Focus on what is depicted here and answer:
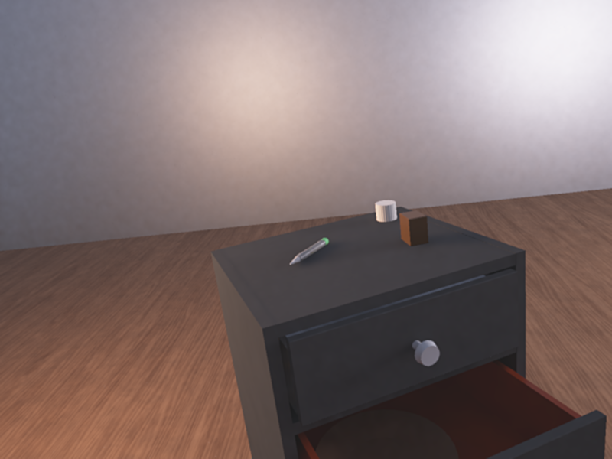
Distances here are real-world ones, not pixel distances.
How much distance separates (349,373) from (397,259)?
0.167 metres

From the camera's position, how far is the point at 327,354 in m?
0.524

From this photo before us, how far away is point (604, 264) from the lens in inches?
77.91

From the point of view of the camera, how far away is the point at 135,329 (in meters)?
1.975

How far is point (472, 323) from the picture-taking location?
587mm

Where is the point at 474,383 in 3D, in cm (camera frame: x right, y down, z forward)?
(24.5, 22.4, 71.7)

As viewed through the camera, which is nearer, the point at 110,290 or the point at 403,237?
the point at 403,237

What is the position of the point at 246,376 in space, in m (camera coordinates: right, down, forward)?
(-0.084, 0.208, 0.698)

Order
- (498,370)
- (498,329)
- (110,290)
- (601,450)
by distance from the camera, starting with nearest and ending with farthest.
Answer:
(601,450), (498,329), (498,370), (110,290)

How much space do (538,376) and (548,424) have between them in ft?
2.835

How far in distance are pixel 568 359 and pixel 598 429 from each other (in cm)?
101.8

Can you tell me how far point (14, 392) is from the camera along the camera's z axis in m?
1.643

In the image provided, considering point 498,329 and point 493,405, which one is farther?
point 493,405

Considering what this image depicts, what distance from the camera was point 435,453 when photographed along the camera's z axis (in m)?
0.619

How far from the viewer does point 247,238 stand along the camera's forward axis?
9.710ft

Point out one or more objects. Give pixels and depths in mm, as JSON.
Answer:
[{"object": "block", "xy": [414, 228], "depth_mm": 666}, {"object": "pen", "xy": [310, 251], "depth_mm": 687}, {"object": "cap", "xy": [385, 210], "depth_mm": 791}]

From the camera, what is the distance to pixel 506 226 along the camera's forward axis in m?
2.552

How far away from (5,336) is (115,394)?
843 millimetres
